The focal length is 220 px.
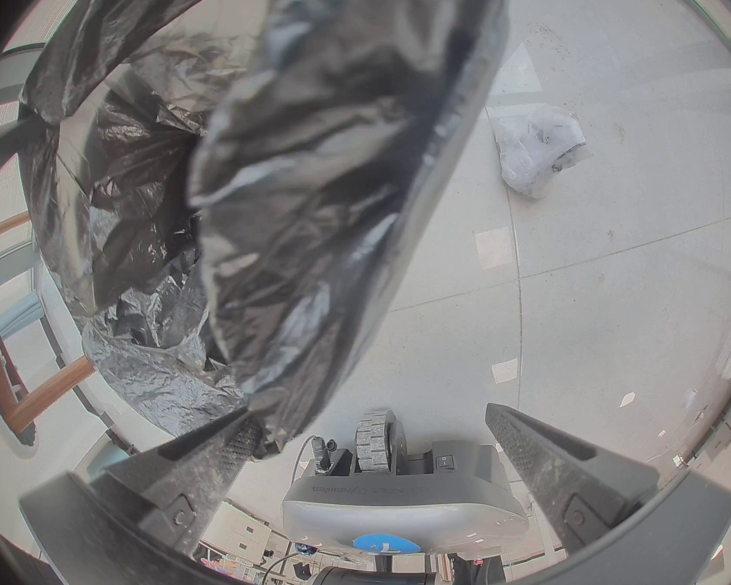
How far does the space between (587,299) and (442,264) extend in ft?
0.920

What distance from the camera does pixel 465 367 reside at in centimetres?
36.7

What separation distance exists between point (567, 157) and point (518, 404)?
458 millimetres

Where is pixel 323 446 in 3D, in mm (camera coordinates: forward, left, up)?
(381, 87, -298)

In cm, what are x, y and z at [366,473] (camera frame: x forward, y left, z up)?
(30.6, 0.3, -29.6)

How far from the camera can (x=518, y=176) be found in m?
0.221

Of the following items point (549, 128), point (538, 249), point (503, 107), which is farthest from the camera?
point (538, 249)

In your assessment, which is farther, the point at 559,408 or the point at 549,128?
the point at 559,408

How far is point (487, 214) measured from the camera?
27.5 centimetres

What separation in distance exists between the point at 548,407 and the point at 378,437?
0.397m

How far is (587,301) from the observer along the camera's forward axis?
28.3cm

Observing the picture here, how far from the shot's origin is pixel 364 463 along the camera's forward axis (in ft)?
1.060

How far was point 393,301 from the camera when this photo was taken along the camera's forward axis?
347 millimetres

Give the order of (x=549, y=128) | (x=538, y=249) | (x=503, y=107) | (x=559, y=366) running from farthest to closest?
(x=559, y=366) > (x=538, y=249) > (x=503, y=107) > (x=549, y=128)

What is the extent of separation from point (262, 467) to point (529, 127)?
113.2cm

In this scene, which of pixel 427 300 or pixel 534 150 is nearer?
pixel 534 150

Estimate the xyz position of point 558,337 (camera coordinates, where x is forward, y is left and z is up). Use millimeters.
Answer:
(316, -347, -80)

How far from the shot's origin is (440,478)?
26.1 cm

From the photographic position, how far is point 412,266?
319 millimetres

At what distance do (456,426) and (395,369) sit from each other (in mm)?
219

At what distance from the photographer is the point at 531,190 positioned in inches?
8.95

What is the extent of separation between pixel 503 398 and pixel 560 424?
0.244 m
